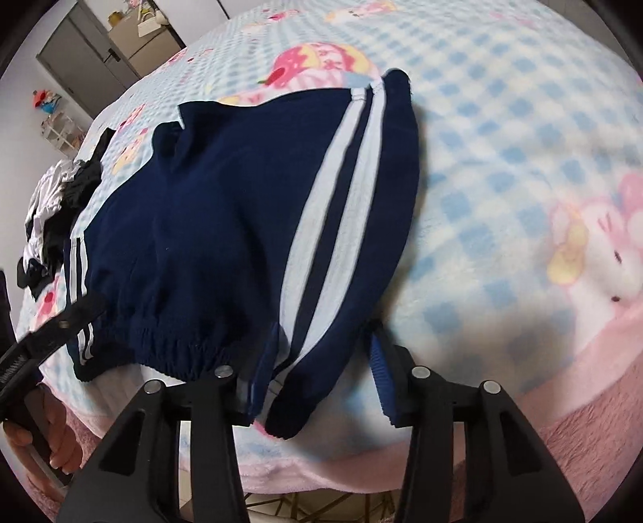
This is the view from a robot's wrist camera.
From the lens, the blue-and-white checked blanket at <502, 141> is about 103mm away.
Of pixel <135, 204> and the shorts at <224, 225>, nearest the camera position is the shorts at <224, 225>.
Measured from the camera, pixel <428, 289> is 94mm away.
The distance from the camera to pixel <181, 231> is 141mm.
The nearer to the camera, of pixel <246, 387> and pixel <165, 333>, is pixel <246, 387>.
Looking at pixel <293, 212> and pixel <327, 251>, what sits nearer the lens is pixel <327, 251>.
